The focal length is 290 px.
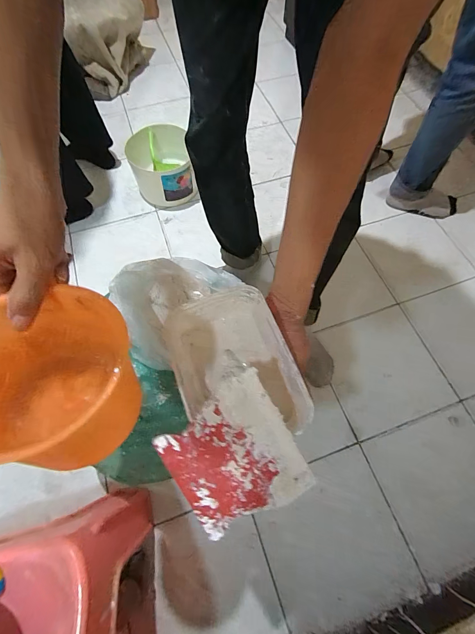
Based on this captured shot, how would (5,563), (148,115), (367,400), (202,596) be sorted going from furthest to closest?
(148,115)
(367,400)
(202,596)
(5,563)

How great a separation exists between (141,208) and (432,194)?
0.990m

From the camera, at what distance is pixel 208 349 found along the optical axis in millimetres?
359

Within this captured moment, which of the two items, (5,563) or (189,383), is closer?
(189,383)

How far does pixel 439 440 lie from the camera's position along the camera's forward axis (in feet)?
2.328

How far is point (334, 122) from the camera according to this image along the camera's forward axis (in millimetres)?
272

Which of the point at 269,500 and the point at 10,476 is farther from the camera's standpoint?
the point at 10,476

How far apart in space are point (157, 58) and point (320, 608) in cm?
211.2

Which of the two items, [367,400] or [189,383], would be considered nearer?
[189,383]

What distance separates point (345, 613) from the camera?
591 millimetres

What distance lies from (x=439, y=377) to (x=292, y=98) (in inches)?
43.08

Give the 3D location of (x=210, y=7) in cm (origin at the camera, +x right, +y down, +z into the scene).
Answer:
(-3.6, -40.6, 38.6)

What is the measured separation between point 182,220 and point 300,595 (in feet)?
3.398

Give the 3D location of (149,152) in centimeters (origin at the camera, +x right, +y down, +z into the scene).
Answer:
(-29.3, -54.4, 97.4)

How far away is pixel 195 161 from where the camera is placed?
58.0cm

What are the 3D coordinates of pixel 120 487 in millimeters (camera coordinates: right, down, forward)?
(-267, 387, 668)

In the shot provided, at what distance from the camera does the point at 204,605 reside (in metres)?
0.575

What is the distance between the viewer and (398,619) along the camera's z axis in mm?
574

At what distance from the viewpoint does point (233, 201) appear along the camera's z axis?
65.3cm

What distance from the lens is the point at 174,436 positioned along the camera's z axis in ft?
0.850

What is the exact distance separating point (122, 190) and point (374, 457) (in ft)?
3.727

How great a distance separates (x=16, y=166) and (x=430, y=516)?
92.3 cm

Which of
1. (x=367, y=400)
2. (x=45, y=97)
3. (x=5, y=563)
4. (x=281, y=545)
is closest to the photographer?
(x=45, y=97)
